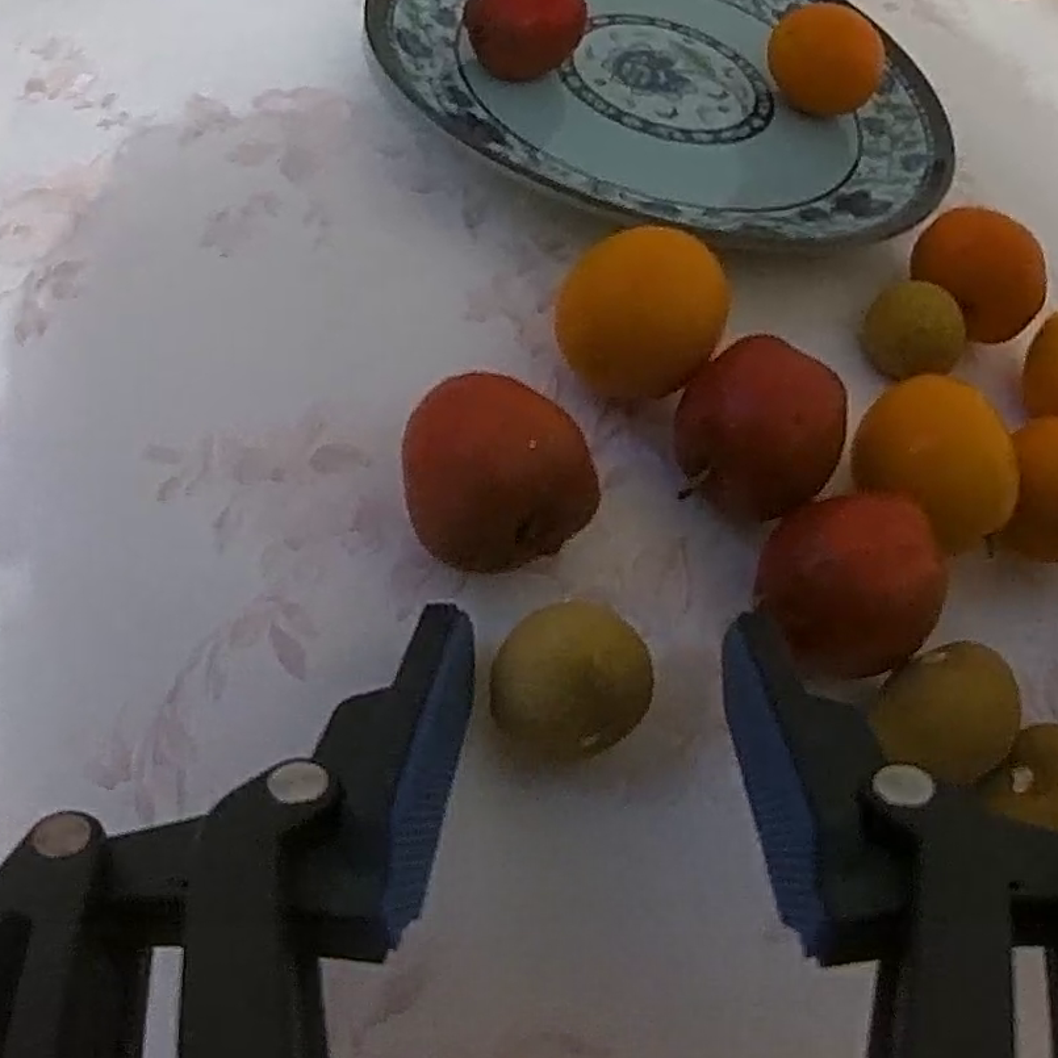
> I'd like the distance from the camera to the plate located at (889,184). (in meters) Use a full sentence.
The plate located at (889,184) appears at a camera distance of 0.208 m.
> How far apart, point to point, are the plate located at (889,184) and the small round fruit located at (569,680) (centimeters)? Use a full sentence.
Between the plate located at (889,184) and the small round fruit located at (569,680), the distance is 16.7 cm.
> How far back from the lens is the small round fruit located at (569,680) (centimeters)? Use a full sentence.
Along the camera's viewing axis, the small round fruit located at (569,680) is 11.0 cm out.
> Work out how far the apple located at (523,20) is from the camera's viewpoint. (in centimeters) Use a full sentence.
Looking through the camera, the apple located at (523,20) is about 18.7 cm away.
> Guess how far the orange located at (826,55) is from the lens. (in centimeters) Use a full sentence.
Looking through the camera, the orange located at (826,55) is about 20.5 cm away.
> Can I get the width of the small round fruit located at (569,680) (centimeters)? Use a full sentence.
The small round fruit located at (569,680) is roughly 2.5 cm across.
